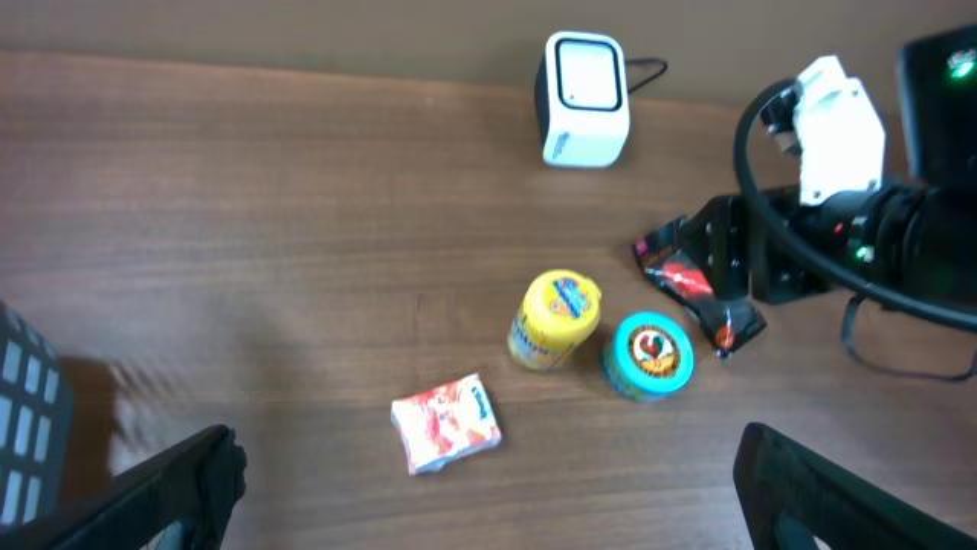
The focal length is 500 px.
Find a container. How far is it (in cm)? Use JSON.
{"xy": [557, 315], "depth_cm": 35.8}
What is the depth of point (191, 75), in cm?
52.9
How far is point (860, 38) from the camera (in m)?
0.605
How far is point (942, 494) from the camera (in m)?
0.442
